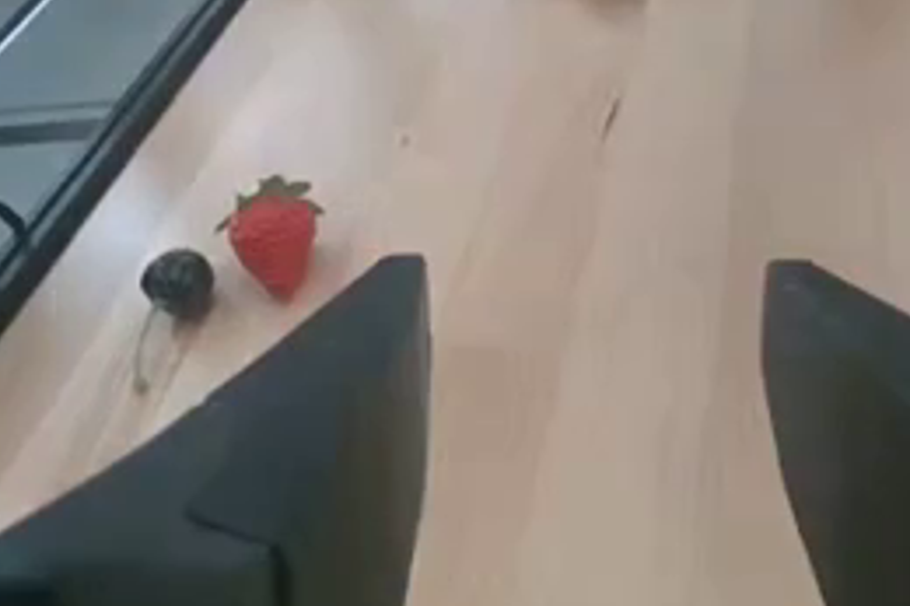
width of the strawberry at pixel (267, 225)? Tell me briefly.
Approximately 3.6 cm.

